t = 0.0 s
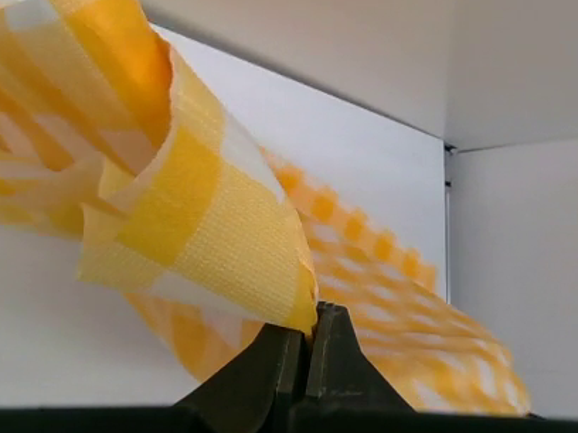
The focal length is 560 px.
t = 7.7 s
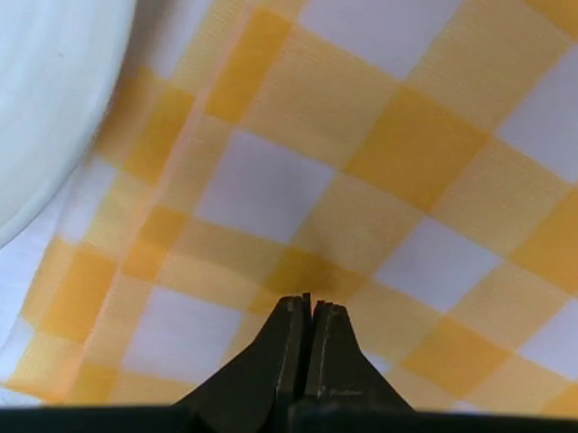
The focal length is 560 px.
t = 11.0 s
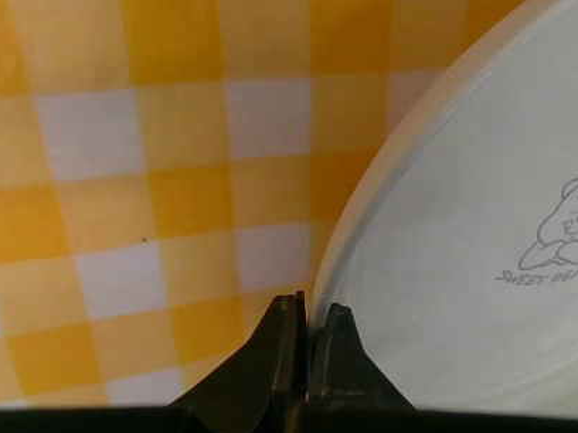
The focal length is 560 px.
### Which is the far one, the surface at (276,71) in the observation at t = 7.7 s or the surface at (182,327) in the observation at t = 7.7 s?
The surface at (182,327) in the observation at t = 7.7 s.

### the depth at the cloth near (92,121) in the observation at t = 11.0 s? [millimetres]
162 mm.

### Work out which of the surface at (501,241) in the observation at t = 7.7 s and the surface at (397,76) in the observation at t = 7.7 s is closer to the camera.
The surface at (397,76) in the observation at t = 7.7 s.

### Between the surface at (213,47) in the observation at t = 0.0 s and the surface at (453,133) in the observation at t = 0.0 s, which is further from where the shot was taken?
The surface at (453,133) in the observation at t = 0.0 s.

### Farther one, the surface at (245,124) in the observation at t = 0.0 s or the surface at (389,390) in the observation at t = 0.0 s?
The surface at (245,124) in the observation at t = 0.0 s.

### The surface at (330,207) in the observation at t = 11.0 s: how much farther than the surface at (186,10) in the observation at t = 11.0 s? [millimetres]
37 mm.

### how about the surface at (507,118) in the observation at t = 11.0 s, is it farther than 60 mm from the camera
Yes.

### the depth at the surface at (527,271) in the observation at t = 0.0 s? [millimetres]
816 mm.

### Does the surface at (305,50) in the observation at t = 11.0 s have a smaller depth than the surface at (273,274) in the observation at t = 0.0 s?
No.

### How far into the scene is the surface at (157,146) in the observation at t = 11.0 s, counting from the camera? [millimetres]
170 mm.

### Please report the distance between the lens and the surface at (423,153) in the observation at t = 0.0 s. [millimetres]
815 mm.

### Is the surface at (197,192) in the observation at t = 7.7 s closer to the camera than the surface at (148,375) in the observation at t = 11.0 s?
Yes.

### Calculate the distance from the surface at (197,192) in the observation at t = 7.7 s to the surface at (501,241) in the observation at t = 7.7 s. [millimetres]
77 mm.

